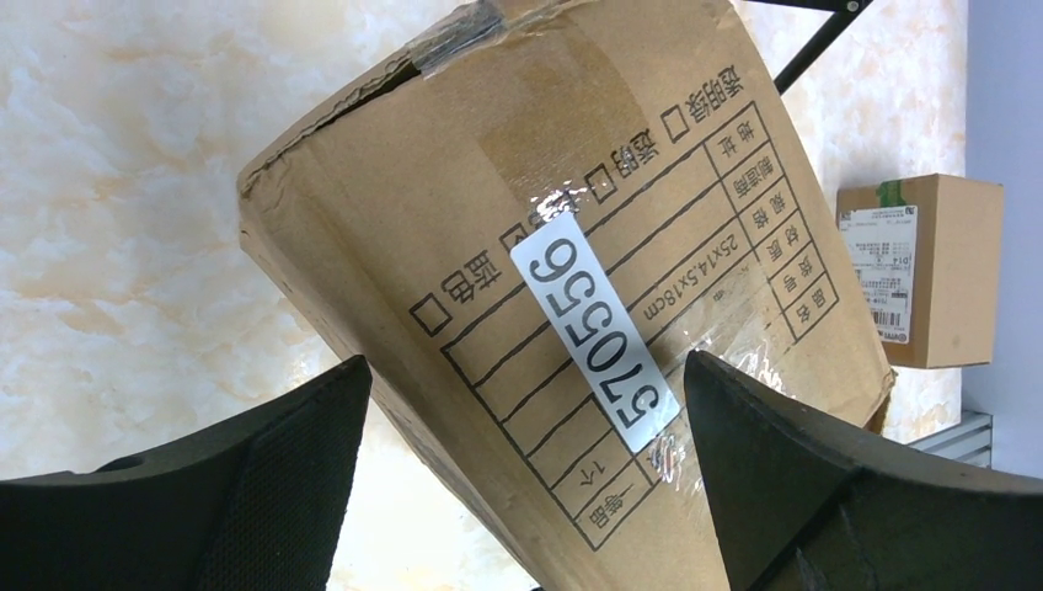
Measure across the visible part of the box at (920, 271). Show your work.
Actual size ≈ 17.4 cm
Edges: (920, 177), (920, 367)
Size in pixels = 367 − 177 = 190 px
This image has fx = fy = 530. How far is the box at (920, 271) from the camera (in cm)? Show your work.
Distance from the camera = focal length × actual size ÷ size in pixels = 530 × 17.4 ÷ 190 = 48.5 cm
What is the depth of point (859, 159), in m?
0.57
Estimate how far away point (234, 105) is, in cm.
30.9
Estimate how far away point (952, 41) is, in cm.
63.7
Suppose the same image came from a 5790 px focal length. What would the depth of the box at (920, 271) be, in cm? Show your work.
Distance from the camera = focal length × actual size ÷ size in pixels = 5790 × 17.4 ÷ 190 = 530.2 cm
